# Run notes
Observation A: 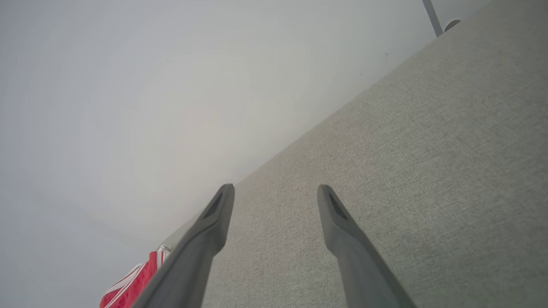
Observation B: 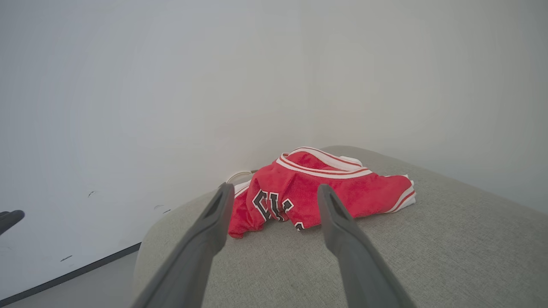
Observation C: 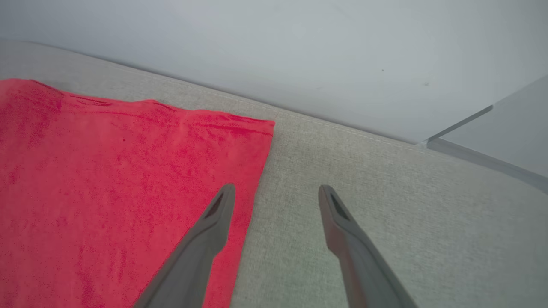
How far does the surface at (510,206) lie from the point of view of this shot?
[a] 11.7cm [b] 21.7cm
b
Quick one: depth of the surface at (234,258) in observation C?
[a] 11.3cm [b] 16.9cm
b
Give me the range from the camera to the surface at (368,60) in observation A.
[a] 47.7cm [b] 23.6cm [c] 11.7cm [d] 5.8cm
a
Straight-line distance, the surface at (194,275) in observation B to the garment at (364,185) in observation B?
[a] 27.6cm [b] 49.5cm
a
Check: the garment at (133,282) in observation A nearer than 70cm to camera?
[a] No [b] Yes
b
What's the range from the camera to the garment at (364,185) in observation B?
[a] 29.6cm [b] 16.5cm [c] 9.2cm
a
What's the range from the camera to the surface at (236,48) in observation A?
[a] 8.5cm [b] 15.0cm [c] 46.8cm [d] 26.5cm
c
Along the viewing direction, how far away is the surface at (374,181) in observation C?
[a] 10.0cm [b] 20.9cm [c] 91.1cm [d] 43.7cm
b
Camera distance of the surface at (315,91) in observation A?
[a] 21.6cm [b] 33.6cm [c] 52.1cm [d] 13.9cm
c
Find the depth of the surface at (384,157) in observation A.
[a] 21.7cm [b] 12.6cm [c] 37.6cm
a
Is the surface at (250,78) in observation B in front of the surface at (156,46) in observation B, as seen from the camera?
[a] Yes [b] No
b
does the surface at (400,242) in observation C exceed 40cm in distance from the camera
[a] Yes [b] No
b
